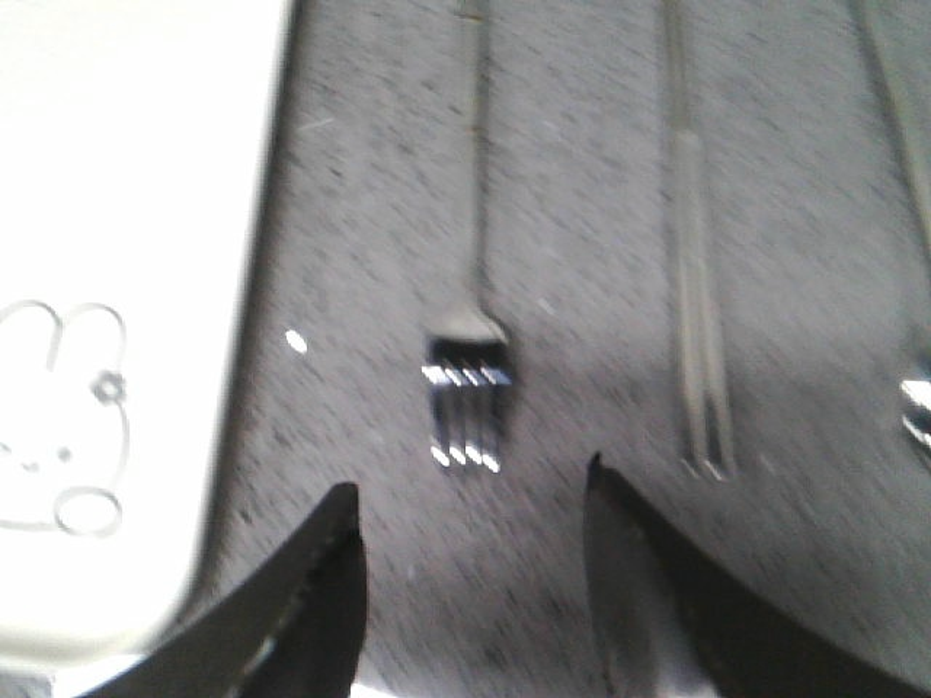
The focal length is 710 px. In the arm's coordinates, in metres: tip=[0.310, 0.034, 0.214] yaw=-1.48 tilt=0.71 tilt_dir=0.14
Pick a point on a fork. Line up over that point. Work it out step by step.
Fork: at (467, 371)
Going straight down, the gripper lands at: (494, 556)
Gap right in the image ≈ -0.006 m
Gap up in the image ≈ 0.055 m
Image right, in the arm's axes = (cos(yaw), sin(yaw)) = (cos(-1.48), sin(-1.48)) = (0.091, -0.996)
Image up, in the arm's axes = (-sin(yaw), cos(yaw)) = (0.996, 0.091)
Move = gap right × image right + gap up × image up = -0.006 × (0.091, -0.996) + 0.055 × (0.996, 0.091) = (0.054, 0.011) m
New position = tip + move = (0.310, 0.034) + (0.054, 0.011) = (0.364, 0.045) m
Length of the move = √(0.054² + 0.011²) = 0.055 m
Lined up to begin with (within 0.02 m)? 0.055 ≥ 0.02, so no
